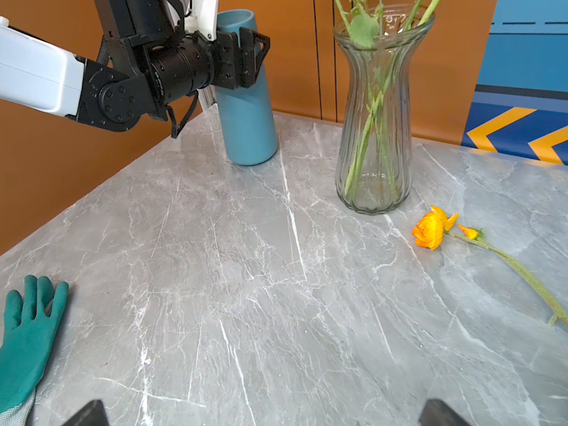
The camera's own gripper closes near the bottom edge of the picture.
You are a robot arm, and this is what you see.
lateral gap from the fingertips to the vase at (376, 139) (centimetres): right by 13.9
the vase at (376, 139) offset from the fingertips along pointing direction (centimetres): 32.2
